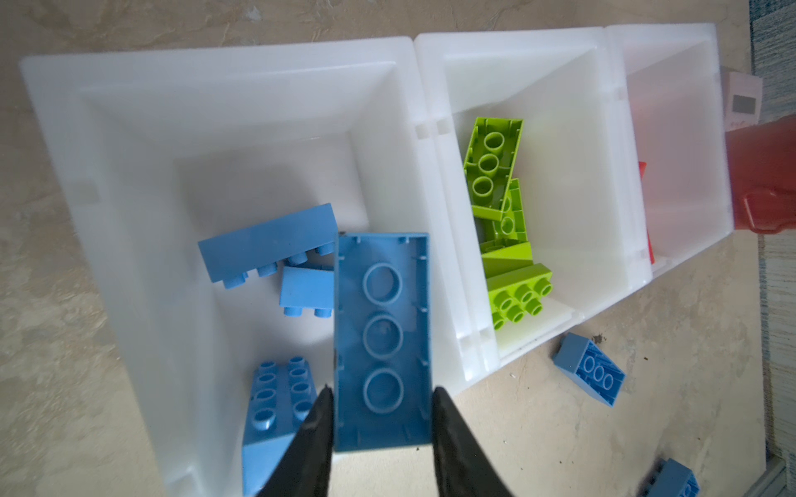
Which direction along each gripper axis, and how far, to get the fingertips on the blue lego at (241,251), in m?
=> 0.065 meters to the left / 0.024 meters up / 0.056 meters forward
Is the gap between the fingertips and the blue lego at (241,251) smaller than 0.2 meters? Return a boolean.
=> true
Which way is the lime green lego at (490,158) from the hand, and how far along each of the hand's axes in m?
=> 0.076 meters to the right / 0.049 meters up / 0.132 meters forward
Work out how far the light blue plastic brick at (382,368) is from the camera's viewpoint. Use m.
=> 0.089 meters
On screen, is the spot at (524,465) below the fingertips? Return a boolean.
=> true
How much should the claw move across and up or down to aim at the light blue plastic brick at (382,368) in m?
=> 0.001 meters to the right / 0.014 meters up
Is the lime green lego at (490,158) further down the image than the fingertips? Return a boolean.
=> false
